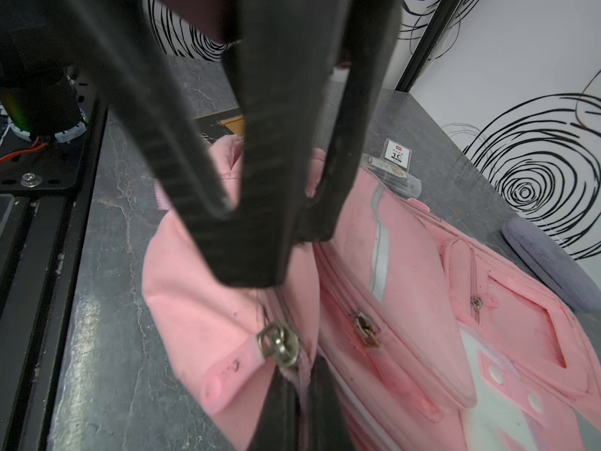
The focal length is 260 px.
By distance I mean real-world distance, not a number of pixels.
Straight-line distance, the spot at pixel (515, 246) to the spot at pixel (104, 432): 565 mm.
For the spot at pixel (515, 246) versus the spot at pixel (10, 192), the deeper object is the spot at pixel (515, 246).
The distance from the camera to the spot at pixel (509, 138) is 565 mm.
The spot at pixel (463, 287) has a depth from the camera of 293 mm.
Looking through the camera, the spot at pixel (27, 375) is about 185 mm away.
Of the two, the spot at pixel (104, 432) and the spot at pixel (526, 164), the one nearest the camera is the spot at pixel (104, 432).
